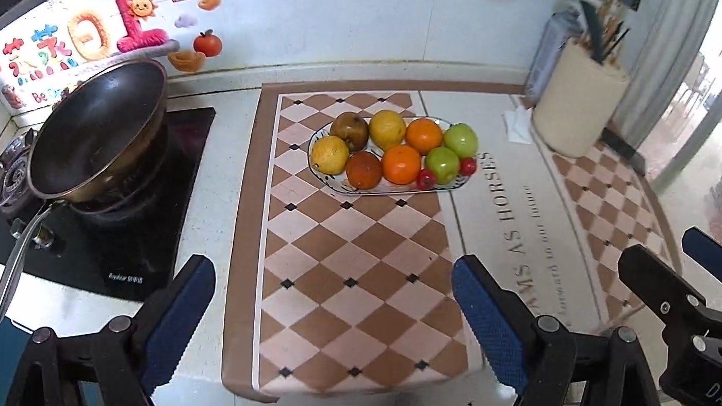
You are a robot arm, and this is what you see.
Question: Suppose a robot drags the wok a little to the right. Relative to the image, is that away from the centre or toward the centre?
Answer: toward the centre

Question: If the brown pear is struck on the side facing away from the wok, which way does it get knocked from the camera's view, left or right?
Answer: left

